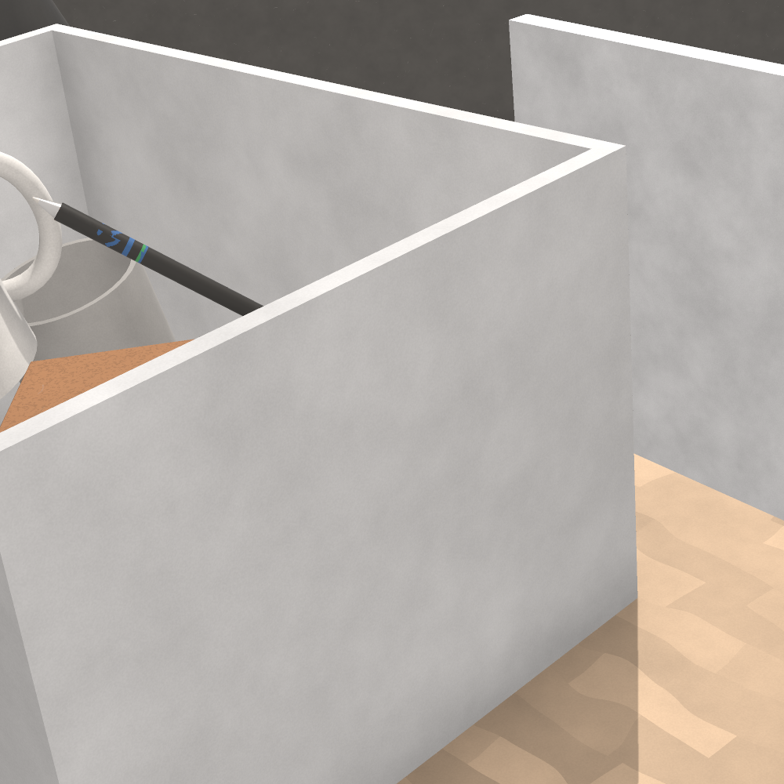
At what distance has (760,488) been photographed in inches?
48.01

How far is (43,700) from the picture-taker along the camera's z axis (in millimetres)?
490

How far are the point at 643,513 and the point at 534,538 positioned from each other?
0.494ft

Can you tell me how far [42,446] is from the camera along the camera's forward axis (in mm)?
463

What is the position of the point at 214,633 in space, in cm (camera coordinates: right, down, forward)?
(-6.0, 8.2, 53.6)

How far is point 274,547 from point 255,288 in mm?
310

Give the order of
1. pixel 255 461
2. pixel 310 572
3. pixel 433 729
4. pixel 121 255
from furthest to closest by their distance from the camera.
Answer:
pixel 121 255
pixel 433 729
pixel 310 572
pixel 255 461

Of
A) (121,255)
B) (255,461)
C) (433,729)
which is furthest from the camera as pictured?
(121,255)

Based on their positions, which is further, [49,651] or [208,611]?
[208,611]

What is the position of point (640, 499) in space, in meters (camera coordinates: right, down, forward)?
(0.127, 0.055, 0.802)

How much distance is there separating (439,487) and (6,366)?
200 mm

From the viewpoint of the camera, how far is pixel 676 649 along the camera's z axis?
69.3cm

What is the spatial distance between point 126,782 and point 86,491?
11.1 cm

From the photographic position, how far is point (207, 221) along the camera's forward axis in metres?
0.841

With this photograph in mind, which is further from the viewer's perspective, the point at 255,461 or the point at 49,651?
the point at 255,461

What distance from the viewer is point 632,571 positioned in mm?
719

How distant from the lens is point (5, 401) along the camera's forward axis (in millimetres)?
922

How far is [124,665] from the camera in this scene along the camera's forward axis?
510 mm

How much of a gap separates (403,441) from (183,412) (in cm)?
10.7

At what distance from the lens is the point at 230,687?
549 millimetres

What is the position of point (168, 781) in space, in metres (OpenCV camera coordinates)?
(-0.076, 0.133, 0.540)

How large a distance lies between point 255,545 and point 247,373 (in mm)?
64
